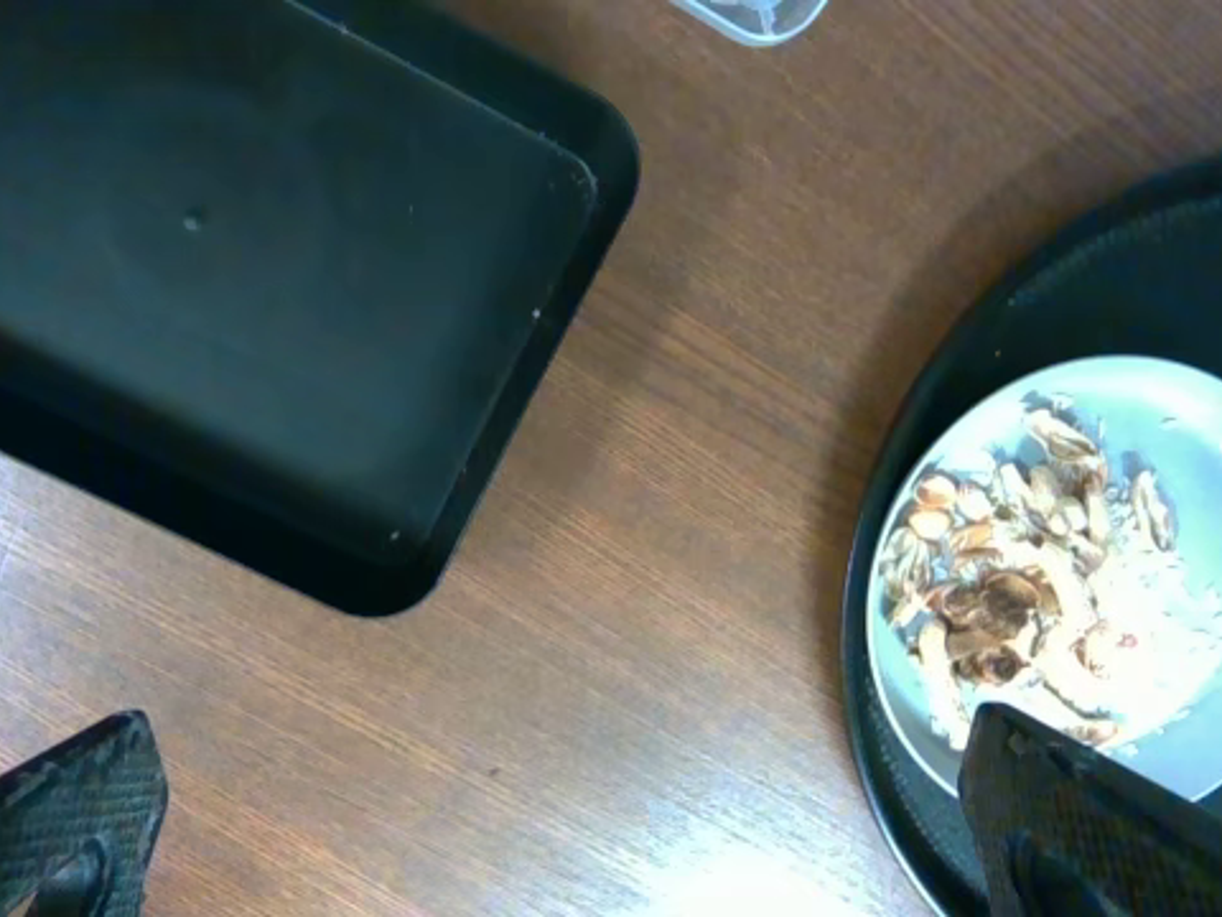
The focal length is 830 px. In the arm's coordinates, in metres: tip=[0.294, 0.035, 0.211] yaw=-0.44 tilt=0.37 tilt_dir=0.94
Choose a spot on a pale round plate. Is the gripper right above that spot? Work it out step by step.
Pale round plate: pixel (1182, 421)
Where the gripper would land: (525, 497)
Error right in the image: about 0.253 m
Error up in the image: about 0.032 m
Image right, in the arm's axes = (cos(yaw), sin(yaw)) = (cos(-0.44), sin(-0.44)) = (0.905, -0.426)
Image up, in the arm's axes = (-sin(yaw), cos(yaw)) = (0.426, 0.905)
Move = error right * image right + error up * image up = 0.253 * (0.905, -0.426) + 0.032 * (0.426, 0.905) = (0.243, -0.079) m
Goal = tip + move = (0.294, 0.035) + (0.243, -0.079) = (0.537, -0.044) m
Distance to move = sqrt(0.243^2 + (-0.079)^2) = 0.256 m
Lined up (within 0.02 m)? 0.256 >= 0.02, so no
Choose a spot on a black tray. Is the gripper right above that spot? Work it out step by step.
Black tray: pixel (192, 238)
Where the gripper would land: (525, 497)
Error right in the image: about -0.119 m
Error up in the image: about 0.093 m
Image right, in the arm's axes = (cos(yaw), sin(yaw)) = (cos(-0.44), sin(-0.44)) = (0.905, -0.426)
Image up, in the arm's axes = (-sin(yaw), cos(yaw)) = (0.426, 0.905)
Move = error right * image right + error up * image up = -0.119 * (0.905, -0.426) + 0.093 * (0.426, 0.905) = (-0.068, 0.135) m
Goal = tip + move = (0.294, 0.035) + (-0.068, 0.135) = (0.226, 0.170) m
Distance to move = sqrt((-0.068)^2 + 0.135^2) = 0.151 m
Lined up (within 0.02 m)? 0.151 >= 0.02, so no
